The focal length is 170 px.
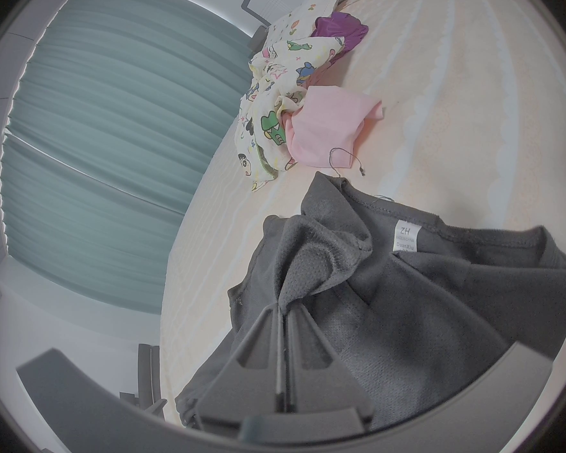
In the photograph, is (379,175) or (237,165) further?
(237,165)

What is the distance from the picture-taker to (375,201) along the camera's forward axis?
10.7cm

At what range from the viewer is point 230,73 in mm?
1028

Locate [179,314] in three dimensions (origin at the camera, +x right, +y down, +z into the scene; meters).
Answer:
(-0.325, 0.283, 0.442)

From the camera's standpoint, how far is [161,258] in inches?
59.65

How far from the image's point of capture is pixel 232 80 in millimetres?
1067

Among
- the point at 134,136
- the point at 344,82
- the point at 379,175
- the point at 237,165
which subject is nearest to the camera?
the point at 379,175

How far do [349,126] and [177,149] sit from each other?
57.42 inches

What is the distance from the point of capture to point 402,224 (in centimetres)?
8.8

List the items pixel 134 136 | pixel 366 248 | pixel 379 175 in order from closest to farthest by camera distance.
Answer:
pixel 366 248, pixel 379 175, pixel 134 136

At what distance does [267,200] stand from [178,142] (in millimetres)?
1348

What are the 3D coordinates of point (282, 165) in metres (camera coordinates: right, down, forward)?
(-0.001, -0.085, 0.222)

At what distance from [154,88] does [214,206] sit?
1309mm

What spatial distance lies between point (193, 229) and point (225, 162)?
297mm

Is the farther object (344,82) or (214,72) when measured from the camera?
(214,72)

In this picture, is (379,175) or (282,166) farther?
(282,166)

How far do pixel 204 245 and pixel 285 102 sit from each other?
0.390m

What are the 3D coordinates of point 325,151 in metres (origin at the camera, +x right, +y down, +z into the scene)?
(0.044, -0.076, 0.156)

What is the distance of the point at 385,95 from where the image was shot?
0.132 m

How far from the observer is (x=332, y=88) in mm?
133

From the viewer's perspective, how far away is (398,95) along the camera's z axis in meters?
0.120

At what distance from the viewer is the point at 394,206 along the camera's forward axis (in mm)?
94

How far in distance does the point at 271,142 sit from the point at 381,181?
148 millimetres
